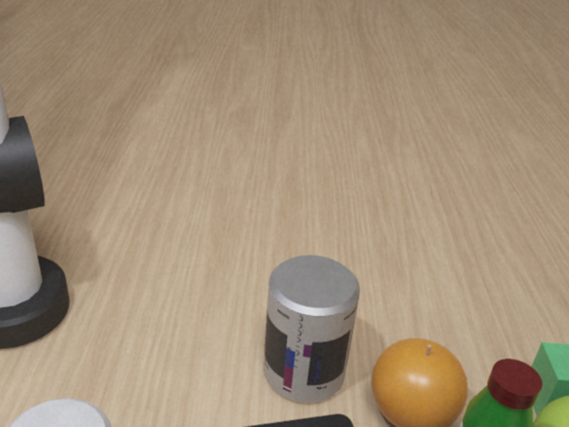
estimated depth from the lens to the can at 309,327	18.7 in.
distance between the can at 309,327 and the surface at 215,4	48.2 in.
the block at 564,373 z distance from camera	20.0 in.
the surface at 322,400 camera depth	20.8 in.
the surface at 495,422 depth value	15.6 in.
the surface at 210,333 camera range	23.2 in.
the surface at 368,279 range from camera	26.5 in.
